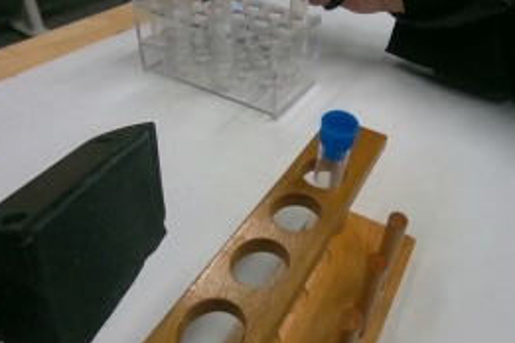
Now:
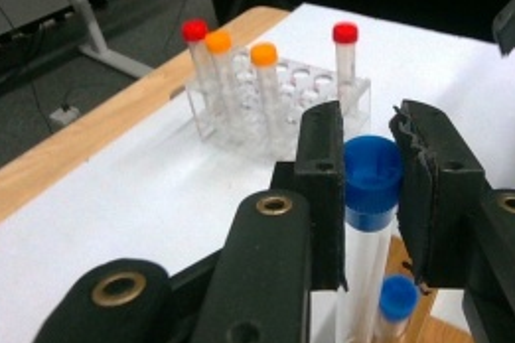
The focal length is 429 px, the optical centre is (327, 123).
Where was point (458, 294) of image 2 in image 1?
[391, 207]
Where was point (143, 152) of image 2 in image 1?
[78, 74]
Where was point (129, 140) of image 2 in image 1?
[64, 63]
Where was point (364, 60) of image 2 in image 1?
hidden
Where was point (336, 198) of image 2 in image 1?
on the gripper
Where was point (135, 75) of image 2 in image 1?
hidden
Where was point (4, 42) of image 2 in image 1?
out of view
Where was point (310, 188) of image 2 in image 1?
on the gripper
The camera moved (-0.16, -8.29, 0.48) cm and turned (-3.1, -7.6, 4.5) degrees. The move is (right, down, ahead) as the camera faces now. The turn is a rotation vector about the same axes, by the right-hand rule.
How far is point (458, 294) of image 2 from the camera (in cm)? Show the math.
Match in image 1: (391, 207)
Lens distortion: small
With the camera's turn undone = (391, 207) rotated by (3.1, 7.6, -4.5) degrees = (456, 178)
Disparity in y = 178 - 294 = -116 px
Pixels from centre = 178 - 123 = 55 px
Depth = (focal length × move down - pixels from centre × move ahead) / disparity = (429 × (-8.29) - 55 × 0.48) / (-116) = (-3556.41 - 26.4) / (-116) = -3582.81 / (-116) = 30.9 cm
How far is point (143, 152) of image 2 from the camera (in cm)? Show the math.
Match in image 1: (78, 74)
Lens distortion: small
With the camera's turn undone = (78, 74) rotated by (3.1, 7.6, -4.5) degrees = (144, 71)
Disparity in y = 71 - 152 = -81 px
Pixels from centre = 71 - 123 = -52 px
Depth = (focal length × move down - pixels from centre × move ahead) / disparity = (429 × (-8.29) - (-52) × 0.48) / (-81) = (-3556.41 - (-24.96)) / (-81) = -3531.45 / (-81) = 43.6 cm
